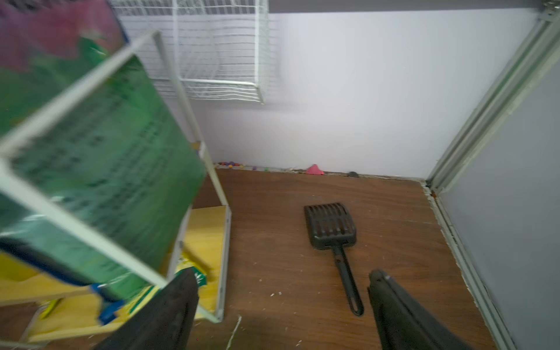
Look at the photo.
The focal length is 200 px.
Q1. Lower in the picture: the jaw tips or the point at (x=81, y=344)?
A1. The point at (x=81, y=344) is lower in the picture.

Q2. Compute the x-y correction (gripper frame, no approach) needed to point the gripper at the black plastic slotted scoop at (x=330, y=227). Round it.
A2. It's 10 centimetres right and 20 centimetres down.

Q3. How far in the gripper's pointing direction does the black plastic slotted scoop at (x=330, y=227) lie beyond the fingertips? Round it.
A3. I'd say 26 centimetres.

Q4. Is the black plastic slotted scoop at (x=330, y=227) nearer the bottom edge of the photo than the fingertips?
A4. No.

